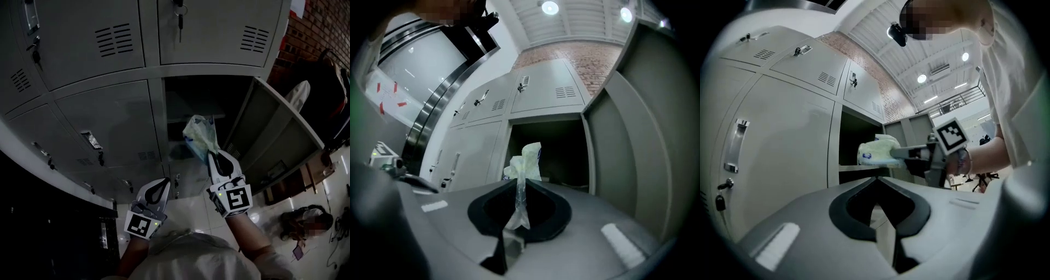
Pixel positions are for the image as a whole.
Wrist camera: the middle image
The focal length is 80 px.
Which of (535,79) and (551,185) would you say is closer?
(551,185)

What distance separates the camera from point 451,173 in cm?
30.0

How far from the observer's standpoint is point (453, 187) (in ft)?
0.849

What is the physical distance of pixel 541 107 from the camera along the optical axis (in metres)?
0.267

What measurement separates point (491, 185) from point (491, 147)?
210 mm

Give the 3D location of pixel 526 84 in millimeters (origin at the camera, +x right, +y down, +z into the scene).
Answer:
(7, -258, 357)

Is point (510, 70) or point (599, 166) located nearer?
point (599, 166)

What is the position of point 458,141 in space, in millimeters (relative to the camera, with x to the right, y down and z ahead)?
(-358, 15, 377)

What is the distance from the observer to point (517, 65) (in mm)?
1581

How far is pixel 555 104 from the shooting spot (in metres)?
0.253

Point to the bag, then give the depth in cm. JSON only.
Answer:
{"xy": [526, 160], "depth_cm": 11.2}

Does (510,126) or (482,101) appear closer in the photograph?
(510,126)

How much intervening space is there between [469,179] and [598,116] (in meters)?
0.435

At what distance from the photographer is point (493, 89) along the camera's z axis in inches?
18.69

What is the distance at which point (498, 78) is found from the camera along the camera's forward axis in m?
0.553

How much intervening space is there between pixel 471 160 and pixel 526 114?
0.272m

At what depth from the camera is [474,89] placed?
0.774 meters

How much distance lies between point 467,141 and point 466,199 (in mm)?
379
